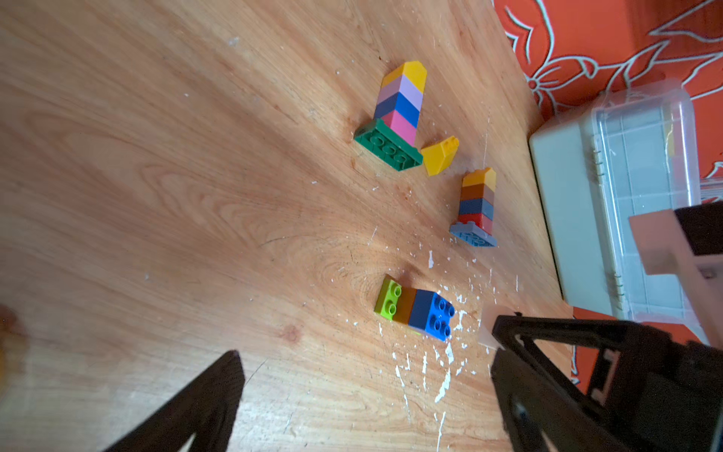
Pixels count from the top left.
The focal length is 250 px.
how far is the yellow brick seen at 438,154 off the gripper centerline, left or right? Answer in a sentence.
The off-center distance of the yellow brick seen at 438,154 from the gripper centerline is 82 millimetres right.
Forward distance along the gripper's pointing direction, fingertips to the yellow brick seen at 438,154? Answer in a sentence.
Depth-wise, along the approach, the yellow brick seen at 438,154 lies in front of the fingers by 221 millimetres.
wrist camera: gripper needs up or down to point at the yellow brick seen at 438,154? Answer in a sentence.
Going by the hand-eye camera, the hand must shift toward the yellow brick seen at 438,154 up.
